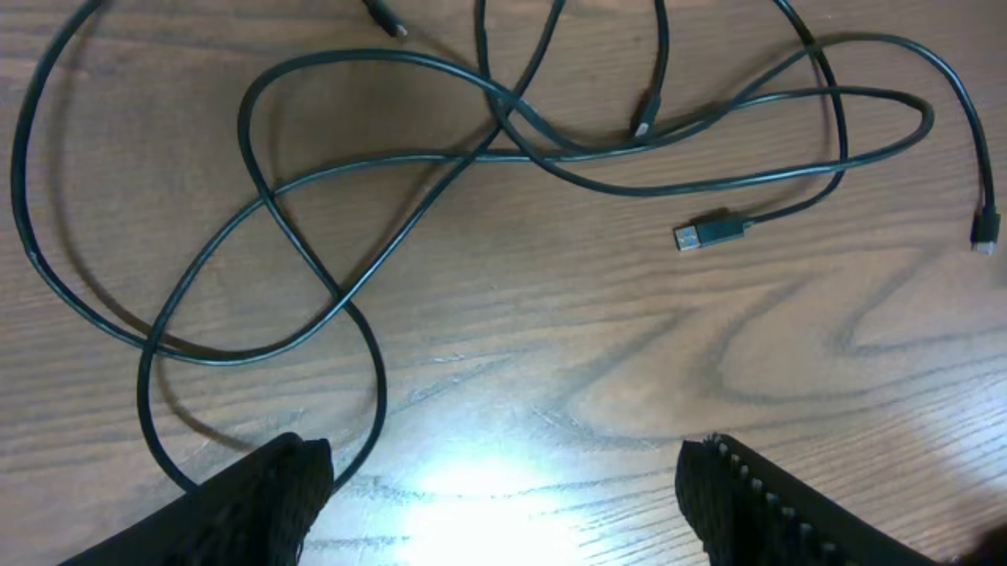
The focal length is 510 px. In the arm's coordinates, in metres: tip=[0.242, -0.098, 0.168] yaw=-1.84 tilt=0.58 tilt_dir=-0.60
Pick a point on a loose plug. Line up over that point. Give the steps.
Loose plug: pixel (708, 233)
Where the gripper would land: (434, 376)
Error right in the picture ≈ 0.157 m
Error up in the picture ≈ 0.082 m
Picture right, in the arm's axes = (cos(yaw), sin(yaw)) = (cos(-1.84), sin(-1.84)) = (-0.266, -0.964)
Picture up, in the arm's axes = (-sin(yaw), cos(yaw)) = (0.964, -0.266)
Move = error right × picture right + error up × picture up = 0.157 × (-0.266, -0.964) + 0.082 × (0.964, -0.266) = (0.037, -0.173) m
Target = tip + move = (0.242, -0.098) + (0.037, -0.173) = (0.279, -0.271) m
Distance to move = √(0.037² + (-0.173)²) = 0.177 m
Already lined up (within 0.02 m)? 0.177 ≥ 0.02, so no
